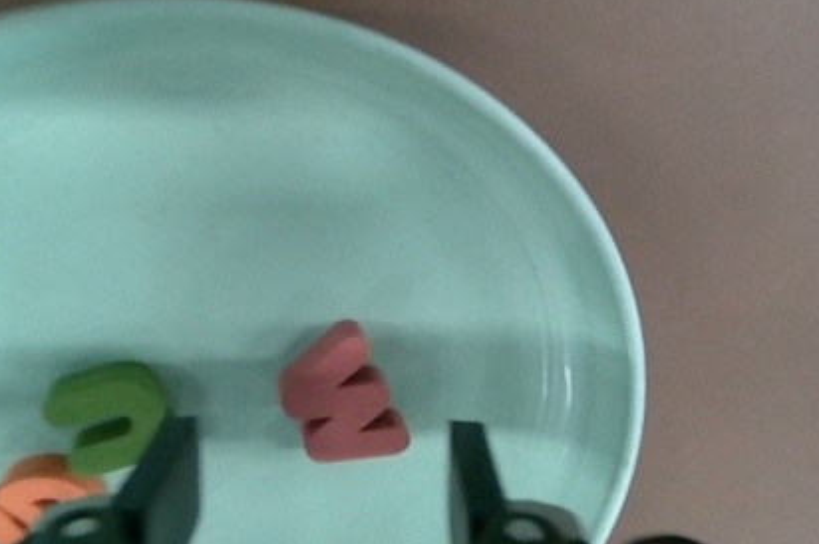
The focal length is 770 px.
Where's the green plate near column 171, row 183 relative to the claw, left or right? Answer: left
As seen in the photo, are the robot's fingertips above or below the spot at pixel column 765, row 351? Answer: below
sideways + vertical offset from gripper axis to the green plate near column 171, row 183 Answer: left by 1.3 in and up by 2.3 in
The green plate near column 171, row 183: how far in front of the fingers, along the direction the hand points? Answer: about 0.2 in
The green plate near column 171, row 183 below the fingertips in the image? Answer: no
